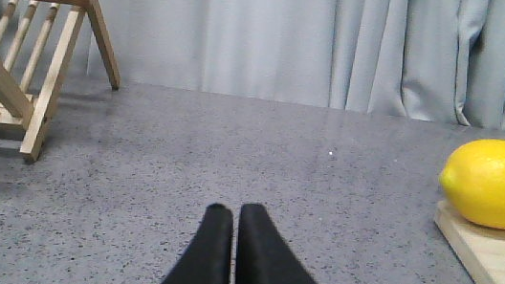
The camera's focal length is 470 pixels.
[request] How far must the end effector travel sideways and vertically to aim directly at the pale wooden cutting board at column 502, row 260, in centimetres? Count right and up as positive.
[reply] [17.7, -13.4]
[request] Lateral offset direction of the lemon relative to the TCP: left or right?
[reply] right
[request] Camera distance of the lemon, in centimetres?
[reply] 32.9
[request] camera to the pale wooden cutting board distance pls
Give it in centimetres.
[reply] 31.2
